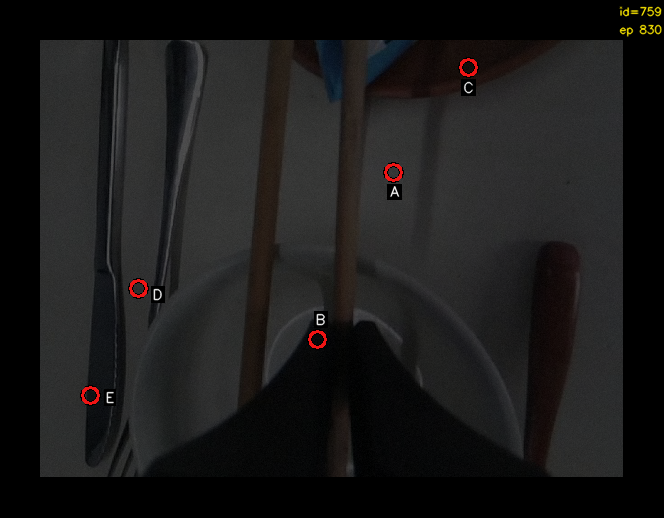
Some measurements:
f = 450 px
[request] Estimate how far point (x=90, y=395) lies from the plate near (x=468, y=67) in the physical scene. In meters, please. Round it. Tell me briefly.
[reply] ~0.23 m
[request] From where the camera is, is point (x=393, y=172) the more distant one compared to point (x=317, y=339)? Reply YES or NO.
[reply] YES
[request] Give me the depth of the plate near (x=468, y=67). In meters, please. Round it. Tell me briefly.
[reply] Approximately 0.16 m.
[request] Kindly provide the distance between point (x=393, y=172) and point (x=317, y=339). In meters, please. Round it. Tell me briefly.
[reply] Estimated: 0.10 m.
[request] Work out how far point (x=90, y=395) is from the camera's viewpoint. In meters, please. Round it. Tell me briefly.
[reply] Somewhere near 0.23 m.
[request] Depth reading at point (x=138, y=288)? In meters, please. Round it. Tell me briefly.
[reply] Close to 0.22 m.
